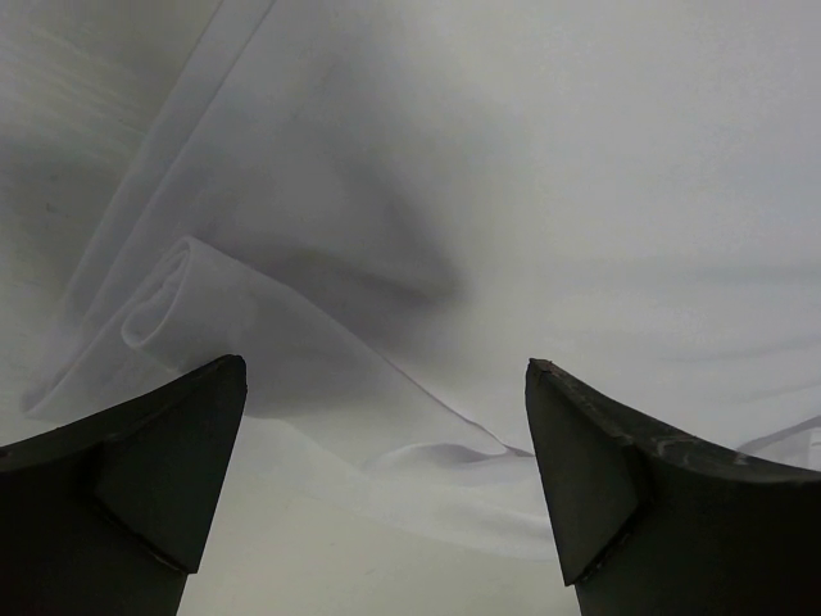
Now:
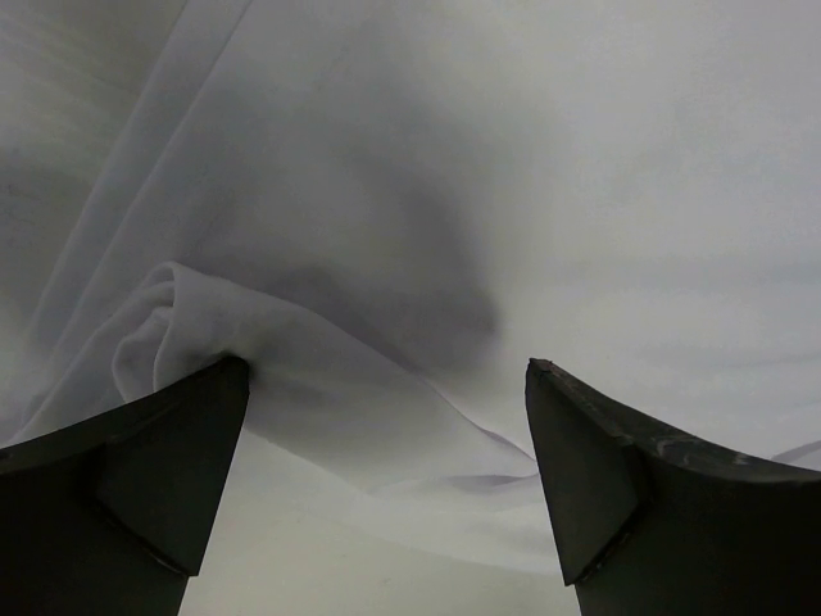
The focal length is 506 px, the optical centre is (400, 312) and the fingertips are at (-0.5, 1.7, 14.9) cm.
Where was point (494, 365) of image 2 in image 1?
[461, 350]
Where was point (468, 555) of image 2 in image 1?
[448, 537]
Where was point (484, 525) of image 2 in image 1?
[461, 506]
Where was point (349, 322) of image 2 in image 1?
[332, 307]
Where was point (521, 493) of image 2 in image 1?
[487, 472]
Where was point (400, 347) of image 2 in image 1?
[378, 333]
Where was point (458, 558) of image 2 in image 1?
[439, 542]
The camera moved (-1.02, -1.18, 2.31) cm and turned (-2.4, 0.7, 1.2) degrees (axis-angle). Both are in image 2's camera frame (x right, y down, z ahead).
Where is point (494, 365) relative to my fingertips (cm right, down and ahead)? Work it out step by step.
In image 1: (461, 350)
Lens distortion: small
With the camera's turn undone = (461, 350) rotated by (2.4, -0.7, -1.2) degrees = (455, 327)
Shift in x = 455 - 494 = -39 px
Pixels from centre = 455 - 400 = 55 px
Depth = (focal length * move right - pixels from centre * move ahead) / shift = (506 * (-1.02) - 55 * 2.31) / (-39) = (-516.12 - 127.05) / (-39) = -643.17 / (-39) = 16.5 cm
Right of the camera = (x - centre x) * depth / focal length = (494 - 400) * 16.5 / 506 = 3.1 cm
Down from the camera = (y - centre y) * depth / focal length = (365 - 312) * 16.5 / 506 = 1.7 cm
From the fingertips = (right, down, depth) - fingertips = (3.1, 1.7, 16.5) - (-0.5, 1.7, 14.9) = (3.6, 0.0, 1.6) cm
Between the fingers? maybe
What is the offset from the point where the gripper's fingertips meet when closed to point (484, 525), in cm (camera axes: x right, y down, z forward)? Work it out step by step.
In image 1: (461, 506)
Lens distortion: small
With the camera's turn undone = (461, 506) rotated by (2.4, -0.7, -1.2) degrees = (458, 481)
Shift in y = 481 - 525 = -44 px
Pixels from centre = 481 - 312 = 169 px
Depth = (focal length * move down - pixels from centre * move ahead) / shift = (506 * (-1.18) - 169 * 2.31) / (-44) = (-597.08 - 390.39) / (-44) = -987.47 / (-44) = 22.4 cm
Right of the camera = (x - centre x) * depth / focal length = (484 - 400) * 22.4 / 506 = 3.7 cm
Down from the camera = (y - centre y) * depth / focal length = (525 - 312) * 22.4 / 506 = 9.4 cm
From the fingertips = (right, down, depth) - fingertips = (3.7, 9.4, 22.4) - (-0.5, 1.7, 14.9) = (4.2, 7.7, 7.5) cm
Between the fingers? no
